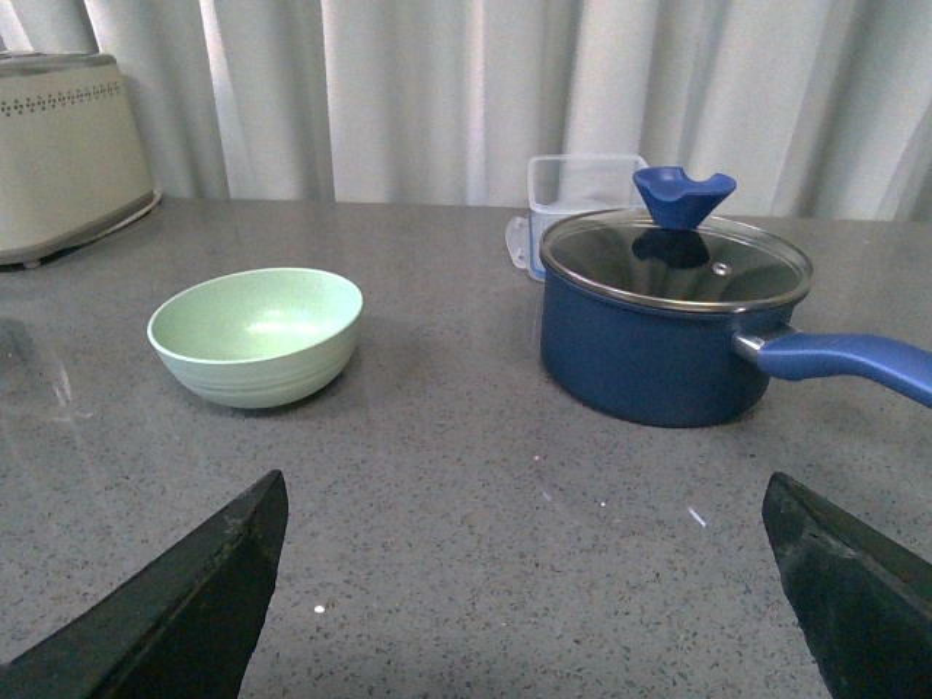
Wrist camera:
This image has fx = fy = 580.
Estimate the left/right move needed to align the gripper with the pot at (667, 334). Right: 10.6 cm.
Looking at this photo, what's the depth of the pot at (667, 334)? 33.0 cm.
I'm aiming for the green bowl at (257, 338): left or right from here? Left.
Would the hand remain short of the green bowl at (257, 338) following a 60 cm forward move along its axis? Write 1 for yes and 0 for no. 0
